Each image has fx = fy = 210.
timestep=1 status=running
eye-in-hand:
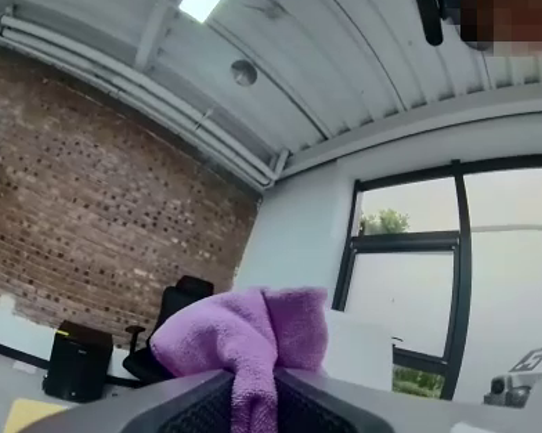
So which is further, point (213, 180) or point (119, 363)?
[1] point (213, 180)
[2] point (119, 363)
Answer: [1]
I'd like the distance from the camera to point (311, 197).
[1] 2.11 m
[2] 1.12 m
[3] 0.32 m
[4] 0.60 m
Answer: [1]
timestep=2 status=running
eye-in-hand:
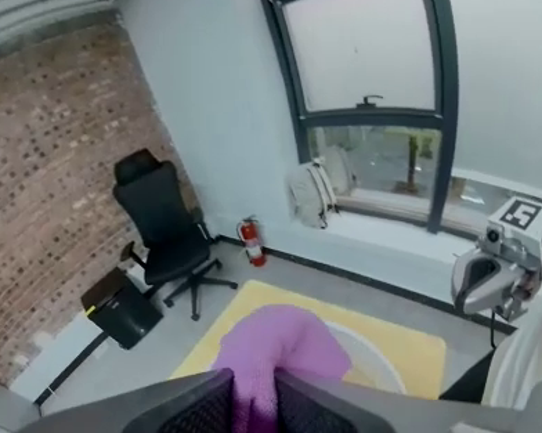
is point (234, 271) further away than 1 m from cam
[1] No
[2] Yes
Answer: [2]
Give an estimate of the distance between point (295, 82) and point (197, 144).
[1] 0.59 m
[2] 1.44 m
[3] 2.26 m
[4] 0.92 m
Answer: [4]
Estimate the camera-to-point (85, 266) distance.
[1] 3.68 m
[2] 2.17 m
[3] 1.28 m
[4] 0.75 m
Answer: [3]
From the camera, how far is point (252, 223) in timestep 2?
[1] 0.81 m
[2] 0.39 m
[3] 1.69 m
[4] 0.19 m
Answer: [3]
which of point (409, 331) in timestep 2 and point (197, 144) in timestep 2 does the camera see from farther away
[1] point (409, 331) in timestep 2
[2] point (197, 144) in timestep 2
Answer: [2]
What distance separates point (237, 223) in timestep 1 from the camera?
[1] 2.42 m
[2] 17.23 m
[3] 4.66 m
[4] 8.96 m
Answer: [1]
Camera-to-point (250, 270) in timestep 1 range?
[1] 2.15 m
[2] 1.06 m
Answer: [1]
